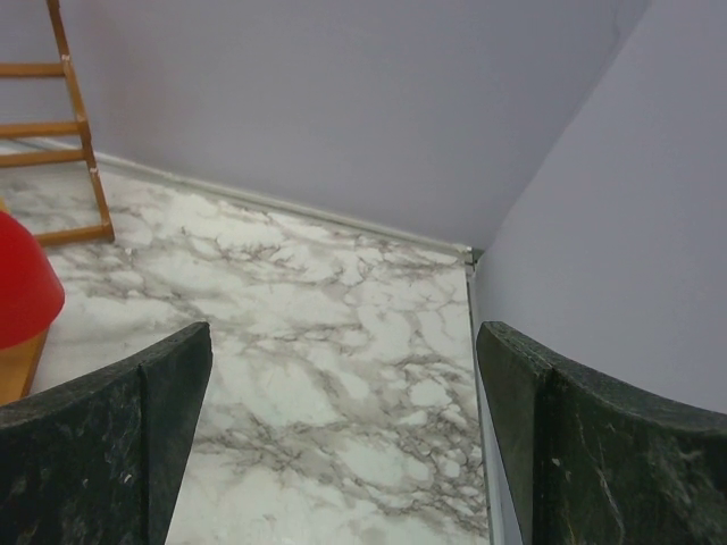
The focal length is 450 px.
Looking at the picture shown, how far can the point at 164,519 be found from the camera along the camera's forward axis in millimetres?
112

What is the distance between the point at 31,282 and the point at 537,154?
0.640m

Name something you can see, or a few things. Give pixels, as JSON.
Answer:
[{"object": "red glass", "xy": [23, 288]}]

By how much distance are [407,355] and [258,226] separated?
310 mm

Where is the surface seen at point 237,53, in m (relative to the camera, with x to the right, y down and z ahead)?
(-0.170, -0.294, 0.591)

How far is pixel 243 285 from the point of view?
2.078 feet

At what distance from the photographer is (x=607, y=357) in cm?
45.0

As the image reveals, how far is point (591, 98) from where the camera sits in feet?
1.930

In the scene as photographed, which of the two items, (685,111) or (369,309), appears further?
(369,309)

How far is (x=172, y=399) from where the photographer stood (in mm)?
116

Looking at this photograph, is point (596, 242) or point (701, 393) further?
point (596, 242)

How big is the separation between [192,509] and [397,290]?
0.402 m

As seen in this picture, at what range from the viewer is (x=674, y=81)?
44.7cm

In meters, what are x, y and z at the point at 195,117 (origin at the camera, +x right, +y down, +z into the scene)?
(-0.254, -0.235, 0.666)

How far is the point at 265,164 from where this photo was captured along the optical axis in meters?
0.720

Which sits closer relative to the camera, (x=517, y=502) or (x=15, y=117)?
(x=517, y=502)

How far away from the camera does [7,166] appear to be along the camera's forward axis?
0.640m

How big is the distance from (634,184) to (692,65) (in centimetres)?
11.9
